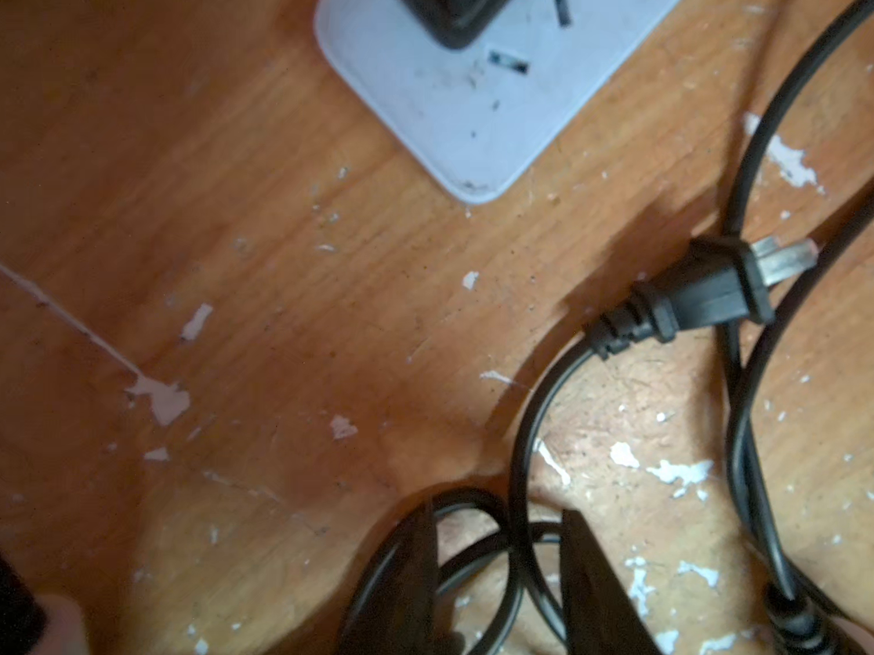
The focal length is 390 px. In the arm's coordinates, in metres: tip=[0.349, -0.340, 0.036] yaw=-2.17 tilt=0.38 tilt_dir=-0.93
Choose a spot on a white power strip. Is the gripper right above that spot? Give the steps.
White power strip: pixel (478, 106)
Spot straight below the gripper: (489, 498)
Gap right in the picture ≈ -0.003 m
Gap up in the picture ≈ 0.096 m
Picture right, in the arm's axes = (cos(yaw), sin(yaw)) = (cos(-2.17), sin(-2.17)) = (-0.564, -0.826)
Picture up, in the arm's axes = (-sin(yaw), cos(yaw)) = (0.826, -0.564)
Move = gap right × picture right + gap up × picture up = -0.003 × (-0.564, -0.826) + 0.096 × (0.826, -0.564) = (0.081, -0.052) m
New position = tip + move = (0.349, -0.340) + (0.081, -0.052) = (0.430, -0.392) m
Distance to move = √(0.081² + (-0.052)²) = 0.096 m
Lined up (within 0.02 m)? 0.096 ≥ 0.02, so no
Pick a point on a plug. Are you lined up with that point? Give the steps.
Plug: pixel (714, 289)
Spot straight below the gripper: (489, 498)
Gap right in the picture ≈ 0.053 m
Gap up in the picture ≈ 0.055 m
Picture right, in the arm's axes = (cos(yaw), sin(yaw)) = (cos(-2.17), sin(-2.17)) = (-0.564, -0.826)
Picture up, in the arm's axes = (-sin(yaw), cos(yaw)) = (0.826, -0.564)
Move = gap right × picture right + gap up × picture up = 0.053 × (-0.564, -0.826) + 0.055 × (0.826, -0.564) = (0.016, -0.075) m
New position = tip + move = (0.349, -0.340) + (0.016, -0.075) = (0.365, -0.415) m
Distance to move = √(0.016² + (-0.075)²) = 0.077 m
Lined up (within 0.02 m)? 0.077 ≥ 0.02, so no
